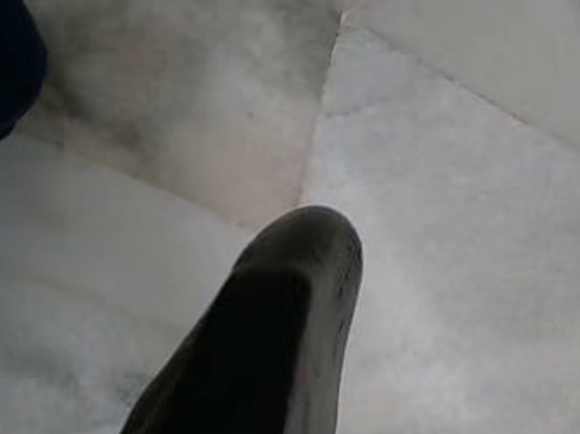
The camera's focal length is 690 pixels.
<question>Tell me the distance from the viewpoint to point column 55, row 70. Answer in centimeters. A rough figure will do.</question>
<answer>Close to 67 centimeters.</answer>
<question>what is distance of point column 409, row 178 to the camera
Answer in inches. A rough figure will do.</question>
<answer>25 inches.</answer>
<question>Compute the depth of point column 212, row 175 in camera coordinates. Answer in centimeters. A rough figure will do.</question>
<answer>66 centimeters from the camera.</answer>
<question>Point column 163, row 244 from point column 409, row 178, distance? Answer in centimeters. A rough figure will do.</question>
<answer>It comes to 24 centimeters.</answer>
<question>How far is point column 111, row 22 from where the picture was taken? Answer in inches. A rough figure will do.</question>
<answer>26 inches or so.</answer>
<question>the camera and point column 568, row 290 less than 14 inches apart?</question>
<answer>no</answer>
